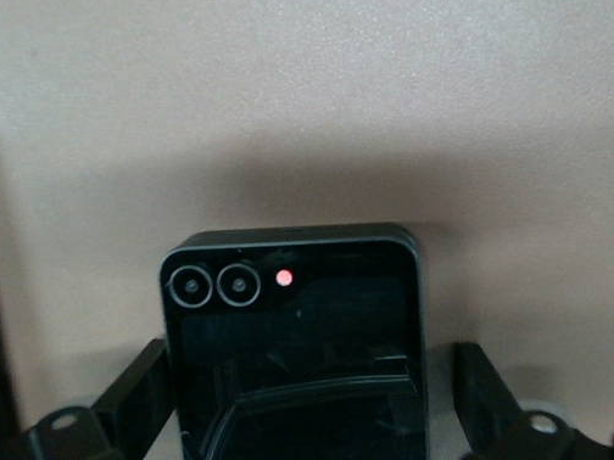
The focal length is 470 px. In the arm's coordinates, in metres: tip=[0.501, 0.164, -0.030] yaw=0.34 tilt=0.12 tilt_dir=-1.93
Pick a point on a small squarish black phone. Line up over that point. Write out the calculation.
Small squarish black phone: at (294, 345)
Spot straight below the gripper: (316, 351)
Gap right in the image ~ -0.001 m
Gap up in the image ~ 0.022 m
Image right, in the arm's axes = (cos(yaw), sin(yaw)) = (cos(0.34), sin(0.34)) = (0.943, 0.333)
Image up, in the arm's axes = (-sin(yaw), cos(yaw)) = (-0.333, 0.943)
Move = gap right * image right + gap up * image up = -0.001 * (0.943, 0.333) + 0.022 * (-0.333, 0.943) = (-0.008, 0.020) m
Goal = tip + move = (0.501, 0.164) + (-0.008, 0.020) = (0.493, 0.184) m
Distance to move = sqrt((-0.008)**2 + 0.020**2) = 0.022 m
Lined up before moving (within 0.02 m)? 0.022 >= 0.02, so no
